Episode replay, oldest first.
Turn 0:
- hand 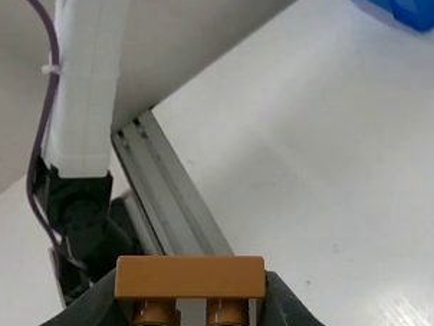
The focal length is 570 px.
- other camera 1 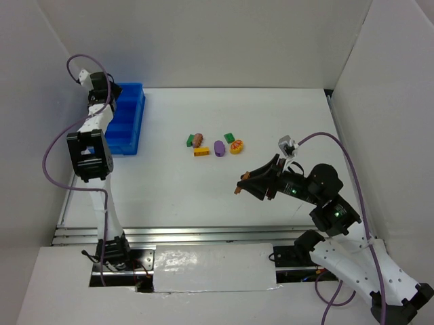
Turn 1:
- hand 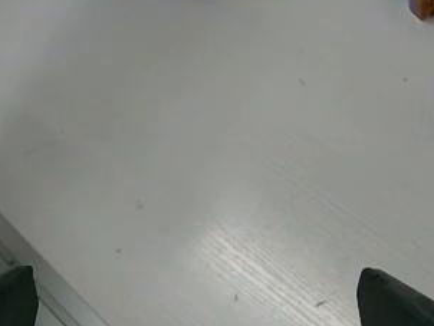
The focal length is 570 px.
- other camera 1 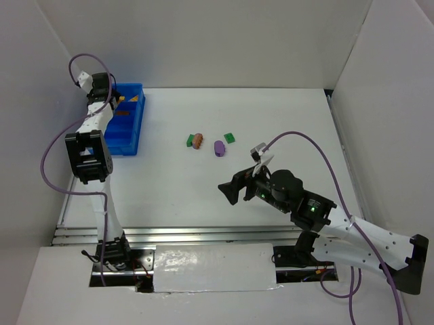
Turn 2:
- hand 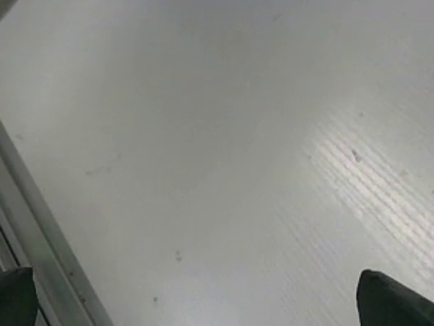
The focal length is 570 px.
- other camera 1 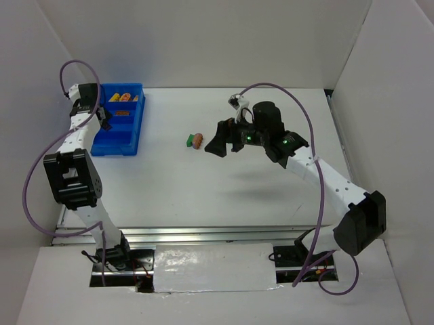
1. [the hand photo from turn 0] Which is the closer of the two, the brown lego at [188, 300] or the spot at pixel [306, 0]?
the brown lego at [188, 300]
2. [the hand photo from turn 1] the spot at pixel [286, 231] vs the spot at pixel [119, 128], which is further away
The spot at pixel [119, 128] is deeper.
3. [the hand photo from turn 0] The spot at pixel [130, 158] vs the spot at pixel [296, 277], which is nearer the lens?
The spot at pixel [296, 277], it seems.
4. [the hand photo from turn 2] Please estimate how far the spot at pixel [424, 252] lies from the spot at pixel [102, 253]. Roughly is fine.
It's about 0.27 m.
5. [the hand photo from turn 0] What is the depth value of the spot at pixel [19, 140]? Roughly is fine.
I'd estimate 0.82 m.
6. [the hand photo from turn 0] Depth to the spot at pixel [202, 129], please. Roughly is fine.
Around 0.73 m.
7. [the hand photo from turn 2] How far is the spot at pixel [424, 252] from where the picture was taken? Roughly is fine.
0.36 m or so.
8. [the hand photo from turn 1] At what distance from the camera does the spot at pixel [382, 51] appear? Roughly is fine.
Approximately 0.44 m.
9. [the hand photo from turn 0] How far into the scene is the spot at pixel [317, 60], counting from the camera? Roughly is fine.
Depth: 0.70 m.
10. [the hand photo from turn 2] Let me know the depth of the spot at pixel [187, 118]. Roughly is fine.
Close to 0.49 m.
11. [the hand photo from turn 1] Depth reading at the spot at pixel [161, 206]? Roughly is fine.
Depth: 0.44 m.
